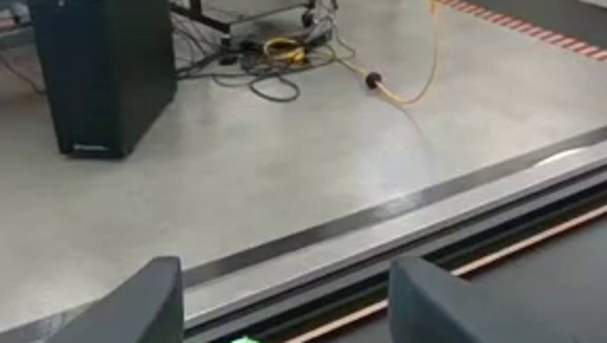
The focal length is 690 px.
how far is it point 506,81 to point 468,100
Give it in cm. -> They're about 21.8 cm apart.
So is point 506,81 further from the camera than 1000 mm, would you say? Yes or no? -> yes
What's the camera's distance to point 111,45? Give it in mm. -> It's about 1881 mm away.
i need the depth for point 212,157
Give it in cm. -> The camera is 208.6 cm from point 212,157.
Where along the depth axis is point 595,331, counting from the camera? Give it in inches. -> It's roughly 13.0 in from the lens.
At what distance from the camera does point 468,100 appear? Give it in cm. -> About 236.7 cm from the camera.
